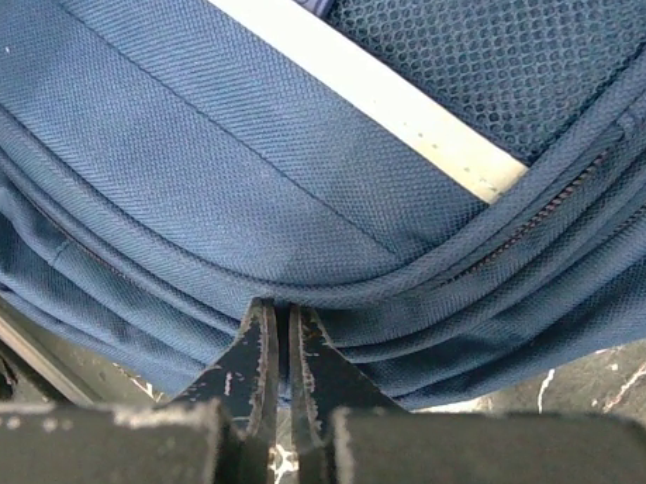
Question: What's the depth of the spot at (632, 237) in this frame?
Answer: I'd estimate 12.0 centimeters.

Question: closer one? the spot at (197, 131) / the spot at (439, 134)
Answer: the spot at (439, 134)

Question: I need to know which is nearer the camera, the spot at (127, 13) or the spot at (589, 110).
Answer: The spot at (589, 110) is nearer the lens.

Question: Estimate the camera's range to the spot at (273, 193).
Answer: Somewhere near 11.7 centimeters.

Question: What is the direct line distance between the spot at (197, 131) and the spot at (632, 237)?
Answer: 9.6 centimeters

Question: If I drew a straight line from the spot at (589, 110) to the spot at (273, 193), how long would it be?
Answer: About 6.1 centimeters.

